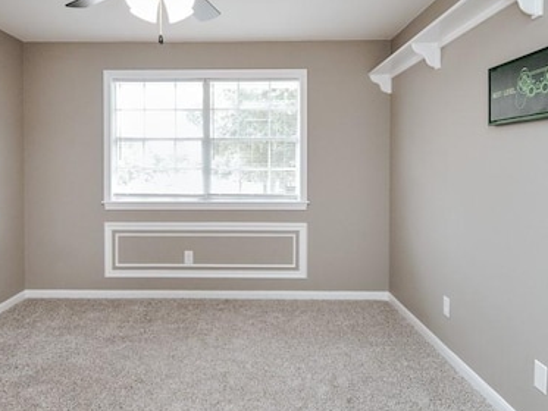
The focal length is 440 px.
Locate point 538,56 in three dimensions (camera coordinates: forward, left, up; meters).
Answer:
(2.03, -1.18, 0.68)

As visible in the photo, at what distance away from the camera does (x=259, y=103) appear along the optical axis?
14.0 ft

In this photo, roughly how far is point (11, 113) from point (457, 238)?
12.8 feet

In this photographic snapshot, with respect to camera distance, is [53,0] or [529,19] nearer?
[529,19]

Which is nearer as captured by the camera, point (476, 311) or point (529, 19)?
point (529, 19)

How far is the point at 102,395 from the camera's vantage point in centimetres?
249

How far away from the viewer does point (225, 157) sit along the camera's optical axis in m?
4.30

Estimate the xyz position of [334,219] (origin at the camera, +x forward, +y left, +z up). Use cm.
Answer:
(432, -57, -12)

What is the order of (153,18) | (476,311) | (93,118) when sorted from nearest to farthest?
1. (153,18)
2. (476,311)
3. (93,118)

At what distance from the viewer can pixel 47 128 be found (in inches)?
161

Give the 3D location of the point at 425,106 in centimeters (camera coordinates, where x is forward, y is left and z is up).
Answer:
(339, -114, 76)

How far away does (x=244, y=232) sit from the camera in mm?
4291

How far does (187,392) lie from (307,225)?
7.00 feet

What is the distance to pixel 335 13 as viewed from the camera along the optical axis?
11.2 ft

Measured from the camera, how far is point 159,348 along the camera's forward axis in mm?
3137

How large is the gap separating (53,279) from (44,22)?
241cm

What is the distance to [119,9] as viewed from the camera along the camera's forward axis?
3.18 m

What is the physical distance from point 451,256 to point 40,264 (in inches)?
145

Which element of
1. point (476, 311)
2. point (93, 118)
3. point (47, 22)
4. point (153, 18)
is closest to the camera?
point (153, 18)

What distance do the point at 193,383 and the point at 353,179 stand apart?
8.02ft

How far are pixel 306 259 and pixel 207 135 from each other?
1.55 m

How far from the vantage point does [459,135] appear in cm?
287

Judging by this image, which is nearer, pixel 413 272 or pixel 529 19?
pixel 529 19
